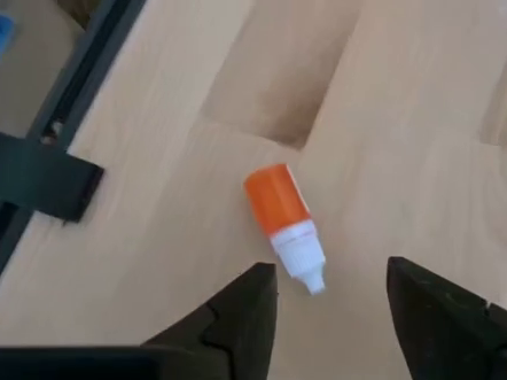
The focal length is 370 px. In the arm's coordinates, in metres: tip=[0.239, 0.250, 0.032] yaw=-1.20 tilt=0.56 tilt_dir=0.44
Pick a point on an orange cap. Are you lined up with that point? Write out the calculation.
Orange cap: pixel (274, 194)
Going straight down, the gripper lands at: (328, 273)
Offset right in the picture ≈ -0.020 m
Offset up in the picture ≈ 0.028 m
Picture right, in the arm's axes = (cos(yaw), sin(yaw)) = (cos(-1.20), sin(-1.20)) = (0.362, -0.932)
Picture up, in the arm's axes = (-sin(yaw), cos(yaw)) = (0.932, 0.362)
Move = offset right * picture right + offset up * picture up = -0.020 * (0.362, -0.932) + 0.028 * (0.932, 0.362) = (0.019, 0.029) m
Target = tip + move = (0.239, 0.250) + (0.019, 0.029) = (0.258, 0.279) m
Distance to move = sqrt(0.019^2 + 0.029^2) = 0.035 m
Lined up (within 0.02 m)? 0.035 >= 0.02, so no
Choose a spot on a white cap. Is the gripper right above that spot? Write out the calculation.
White cap: pixel (294, 241)
Going straight down, the gripper lands at: (328, 273)
Offset right in the picture ≈ -0.013 m
Offset up in the picture ≈ 0.011 m
Picture right, in the arm's axes = (cos(yaw), sin(yaw)) = (cos(-1.20), sin(-1.20)) = (0.362, -0.932)
Picture up, in the arm's axes = (-sin(yaw), cos(yaw)) = (0.932, 0.362)
Move = offset right * picture right + offset up * picture up = -0.013 * (0.362, -0.932) + 0.011 * (0.932, 0.362) = (0.006, 0.016) m
Target = tip + move = (0.239, 0.250) + (0.006, 0.016) = (0.245, 0.266) m
Distance to move = sqrt(0.006^2 + 0.016^2) = 0.017 m
Lined up (within 0.02 m)? 0.017 < 0.02, so yes
